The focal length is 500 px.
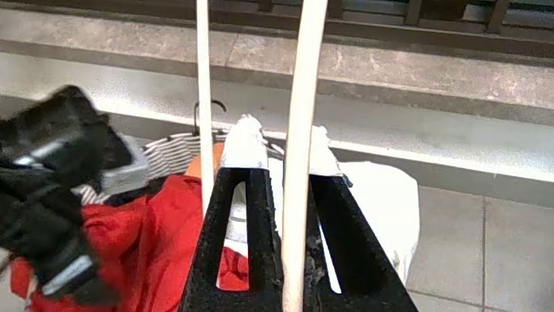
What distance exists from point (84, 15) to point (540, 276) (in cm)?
96.8

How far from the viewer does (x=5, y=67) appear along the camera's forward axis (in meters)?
1.103

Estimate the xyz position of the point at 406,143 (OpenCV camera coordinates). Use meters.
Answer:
(0.239, -0.024, 0.975)

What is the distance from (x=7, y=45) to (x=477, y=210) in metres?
0.976

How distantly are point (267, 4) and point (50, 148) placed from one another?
2.117 ft

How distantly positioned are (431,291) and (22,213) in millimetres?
736

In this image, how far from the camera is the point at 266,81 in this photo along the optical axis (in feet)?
2.954

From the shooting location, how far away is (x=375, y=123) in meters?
0.966

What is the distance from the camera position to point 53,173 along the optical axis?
1.084 ft

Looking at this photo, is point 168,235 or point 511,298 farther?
point 511,298

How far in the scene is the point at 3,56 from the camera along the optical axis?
3.550 ft

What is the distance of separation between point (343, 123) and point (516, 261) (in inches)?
15.04

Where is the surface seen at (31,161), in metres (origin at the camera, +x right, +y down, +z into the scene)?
(-0.162, 0.003, 0.321)

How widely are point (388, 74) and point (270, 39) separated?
22.0 cm

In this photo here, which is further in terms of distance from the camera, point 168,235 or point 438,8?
point 438,8

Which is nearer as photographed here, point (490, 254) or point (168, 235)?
point (168, 235)

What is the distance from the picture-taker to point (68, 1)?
978 mm

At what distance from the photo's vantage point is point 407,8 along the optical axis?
33.17 inches

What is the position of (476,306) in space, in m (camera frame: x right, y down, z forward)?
(0.327, 0.249, 0.870)

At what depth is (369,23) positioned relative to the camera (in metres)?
0.867

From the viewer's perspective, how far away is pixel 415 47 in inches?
34.45
